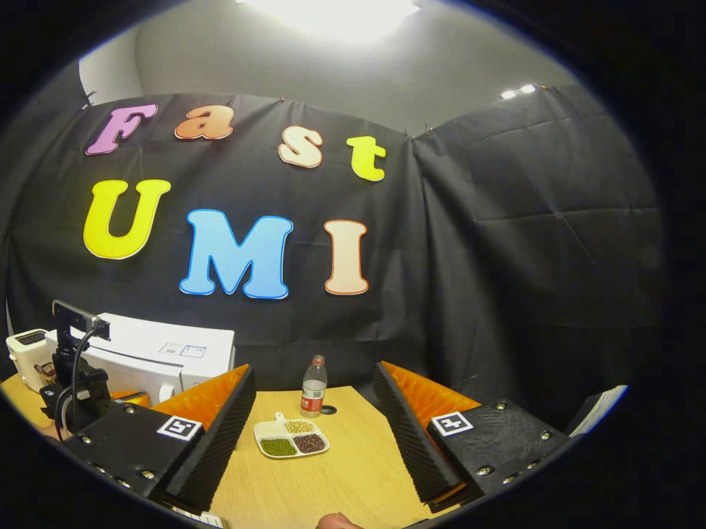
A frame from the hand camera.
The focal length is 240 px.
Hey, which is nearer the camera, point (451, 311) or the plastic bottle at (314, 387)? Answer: The plastic bottle at (314, 387).
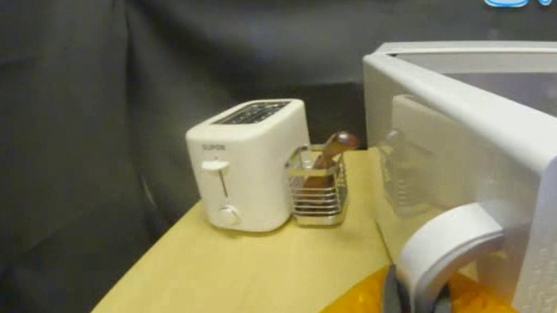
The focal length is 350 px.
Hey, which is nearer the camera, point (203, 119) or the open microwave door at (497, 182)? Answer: The open microwave door at (497, 182).
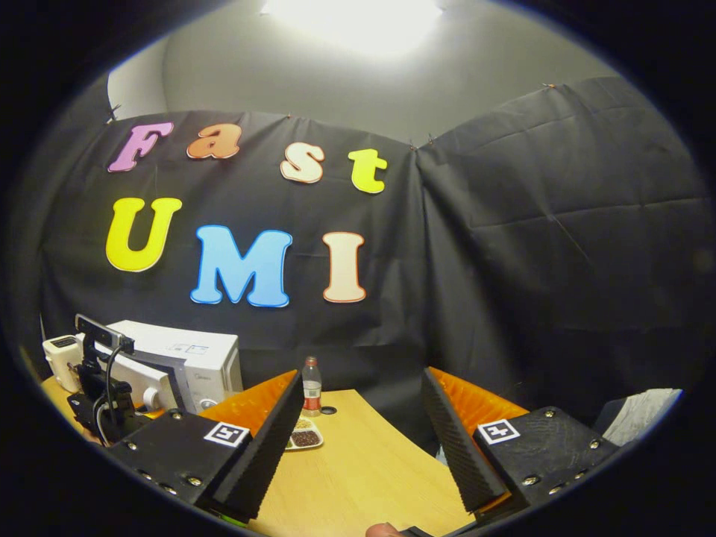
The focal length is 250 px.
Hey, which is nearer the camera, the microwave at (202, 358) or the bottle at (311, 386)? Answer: The microwave.
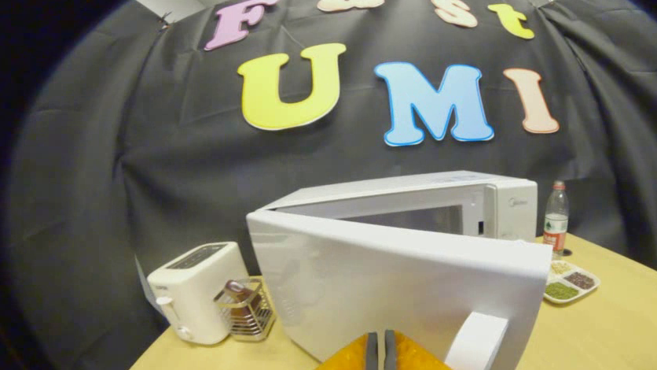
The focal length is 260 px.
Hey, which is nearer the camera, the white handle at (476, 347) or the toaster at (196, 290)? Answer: The white handle.
